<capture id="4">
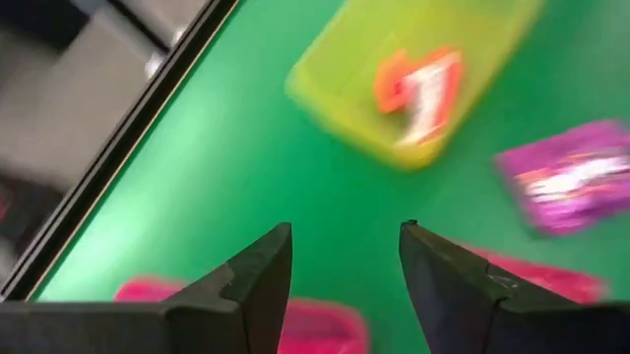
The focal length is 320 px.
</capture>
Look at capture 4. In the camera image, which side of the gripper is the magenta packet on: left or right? right
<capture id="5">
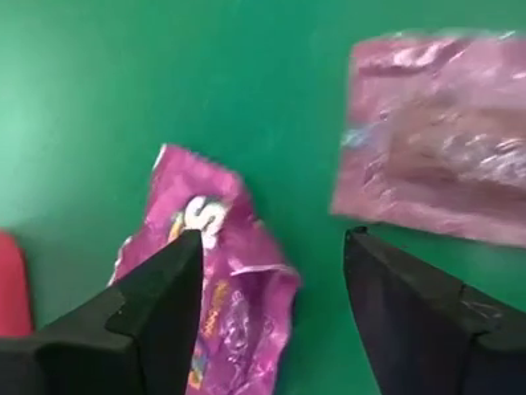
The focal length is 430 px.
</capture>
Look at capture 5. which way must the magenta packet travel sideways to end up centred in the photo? left
